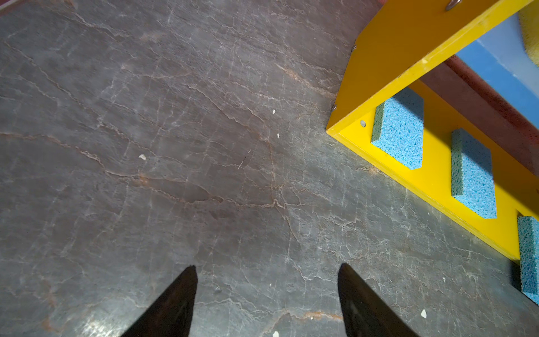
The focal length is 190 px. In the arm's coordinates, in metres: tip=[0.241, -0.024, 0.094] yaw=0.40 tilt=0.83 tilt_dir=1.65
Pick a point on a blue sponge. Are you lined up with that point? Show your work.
Blue sponge: at (472, 180)
Where the gripper would land if it went straight down: (233, 256)
Error right in the image ≈ 0.353 m
Error up in the image ≈ 0.088 m
Image right, in the arm's axes = (cos(yaw), sin(yaw)) = (cos(0.40), sin(0.40)) = (0.921, 0.389)
Image up, in the arm's axes = (-sin(yaw), cos(yaw)) = (-0.389, 0.921)
Move = error right * image right + error up * image up = 0.353 * (0.921, 0.389) + 0.088 * (-0.389, 0.921) = (0.291, 0.218) m
Target = tip + move = (0.241, -0.024) + (0.291, 0.218) = (0.532, 0.194) m
Length of the move = sqrt(0.291^2 + 0.218^2) = 0.364 m
Lined up (within 0.02 m)? 0.364 >= 0.02, so no
